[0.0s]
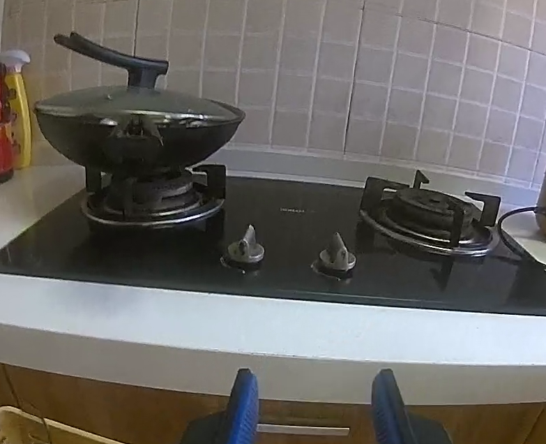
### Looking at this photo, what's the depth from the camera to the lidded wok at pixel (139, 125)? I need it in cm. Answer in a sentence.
The lidded wok at pixel (139, 125) lies at roughly 45.2 centimetres from the camera.

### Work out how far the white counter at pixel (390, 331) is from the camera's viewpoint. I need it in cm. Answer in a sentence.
The camera's distance to the white counter at pixel (390, 331) comes out to 36.9 centimetres.

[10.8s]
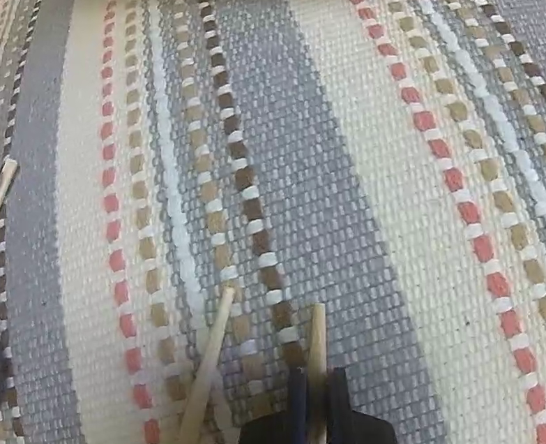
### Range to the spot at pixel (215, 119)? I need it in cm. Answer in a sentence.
Measured from the camera, the spot at pixel (215, 119) is 17.1 centimetres away.

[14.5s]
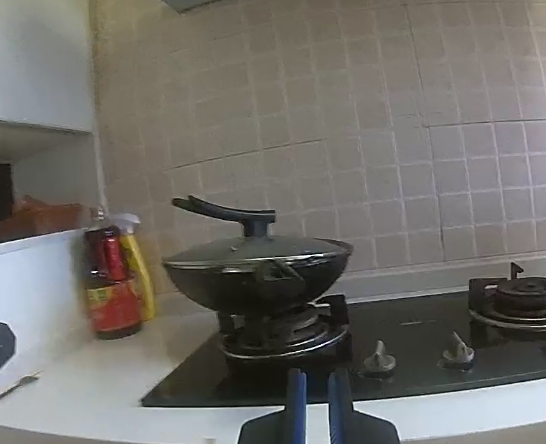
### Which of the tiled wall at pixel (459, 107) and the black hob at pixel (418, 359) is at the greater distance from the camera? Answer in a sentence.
Of the tiled wall at pixel (459, 107) and the black hob at pixel (418, 359), the one farther from the camera is the tiled wall.

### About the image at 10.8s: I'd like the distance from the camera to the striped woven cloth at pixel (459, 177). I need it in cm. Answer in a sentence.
The camera is separated from the striped woven cloth at pixel (459, 177) by 13.8 centimetres.

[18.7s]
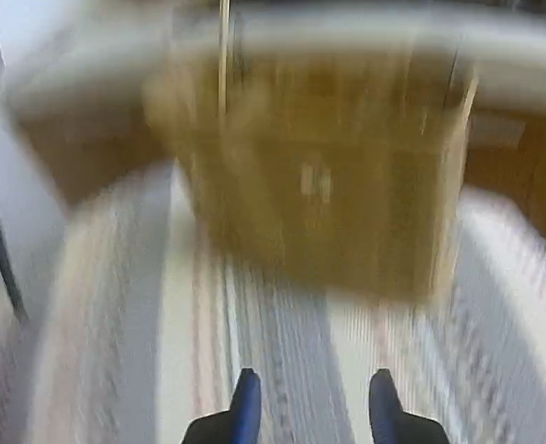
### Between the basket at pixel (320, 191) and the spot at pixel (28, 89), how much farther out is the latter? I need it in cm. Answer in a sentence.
The range offset of the spot at pixel (28, 89) beyond the basket at pixel (320, 191) is 34.0 centimetres.

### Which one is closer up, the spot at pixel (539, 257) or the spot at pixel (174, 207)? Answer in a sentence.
In the comparison between the spot at pixel (539, 257) and the spot at pixel (174, 207), the closer to the camera is the spot at pixel (539, 257).

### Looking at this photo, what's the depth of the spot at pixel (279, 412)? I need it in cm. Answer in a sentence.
Judging by eye, the spot at pixel (279, 412) is 24.4 centimetres from the camera.

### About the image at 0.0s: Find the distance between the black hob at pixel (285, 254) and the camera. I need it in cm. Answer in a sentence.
Measured from the camera, the black hob at pixel (285, 254) is 49.5 centimetres away.

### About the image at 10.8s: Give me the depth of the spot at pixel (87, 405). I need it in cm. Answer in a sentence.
Looking through the camera, the spot at pixel (87, 405) is about 14.1 centimetres away.

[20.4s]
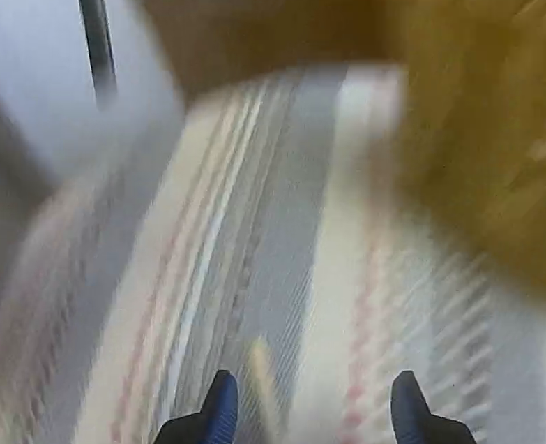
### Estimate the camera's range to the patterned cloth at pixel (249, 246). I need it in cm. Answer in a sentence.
Relative to the camera, the patterned cloth at pixel (249, 246) sits at a depth of 26.3 centimetres.

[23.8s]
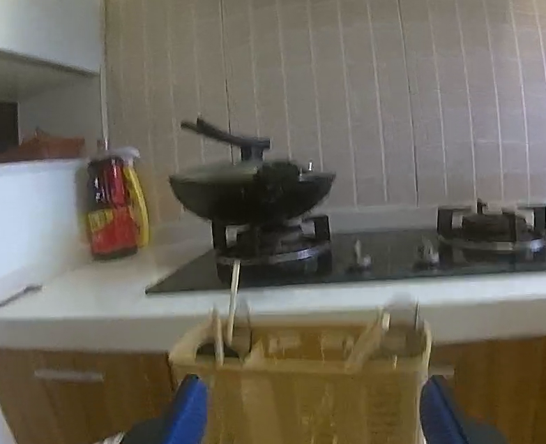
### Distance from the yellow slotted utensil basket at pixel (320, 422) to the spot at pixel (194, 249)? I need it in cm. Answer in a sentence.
The spot at pixel (194, 249) and the yellow slotted utensil basket at pixel (320, 422) sit about 74.2 centimetres from each other.

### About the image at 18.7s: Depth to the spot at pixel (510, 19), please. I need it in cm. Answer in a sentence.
The distance from the camera to the spot at pixel (510, 19) is 37.2 centimetres.

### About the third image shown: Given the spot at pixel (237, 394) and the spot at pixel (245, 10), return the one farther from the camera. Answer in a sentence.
From the camera's viewpoint, the farther of the spot at pixel (237, 394) and the spot at pixel (245, 10) is the spot at pixel (245, 10).

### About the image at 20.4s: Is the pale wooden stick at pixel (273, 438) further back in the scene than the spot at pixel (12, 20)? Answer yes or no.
no

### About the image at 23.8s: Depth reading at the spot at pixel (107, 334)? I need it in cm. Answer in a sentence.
The distance between the lens and the spot at pixel (107, 334) is 53.7 centimetres.

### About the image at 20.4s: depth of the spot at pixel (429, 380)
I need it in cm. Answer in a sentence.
The estimated depth of the spot at pixel (429, 380) from the camera is 18.5 centimetres.

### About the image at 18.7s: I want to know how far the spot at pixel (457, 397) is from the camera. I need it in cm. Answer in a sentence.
The depth at the spot at pixel (457, 397) is 22.1 centimetres.

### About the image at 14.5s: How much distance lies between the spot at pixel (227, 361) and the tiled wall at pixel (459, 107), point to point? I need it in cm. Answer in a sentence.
The actual distance between the spot at pixel (227, 361) and the tiled wall at pixel (459, 107) is close to 70.8 centimetres.

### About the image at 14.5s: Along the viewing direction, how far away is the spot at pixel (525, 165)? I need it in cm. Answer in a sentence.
In camera coordinates, the spot at pixel (525, 165) has a depth of 83.5 centimetres.

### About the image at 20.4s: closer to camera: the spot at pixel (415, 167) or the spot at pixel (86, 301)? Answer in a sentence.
Of the spot at pixel (415, 167) and the spot at pixel (86, 301), the lower depth value goes to the spot at pixel (415, 167).

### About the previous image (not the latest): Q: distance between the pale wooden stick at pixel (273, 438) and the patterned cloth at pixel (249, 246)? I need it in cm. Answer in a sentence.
The segment joining the pale wooden stick at pixel (273, 438) and the patterned cloth at pixel (249, 246) has a length of 11.6 centimetres.

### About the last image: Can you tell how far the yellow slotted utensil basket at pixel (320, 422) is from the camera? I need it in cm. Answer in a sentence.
The yellow slotted utensil basket at pixel (320, 422) sits 26.7 centimetres from the camera.

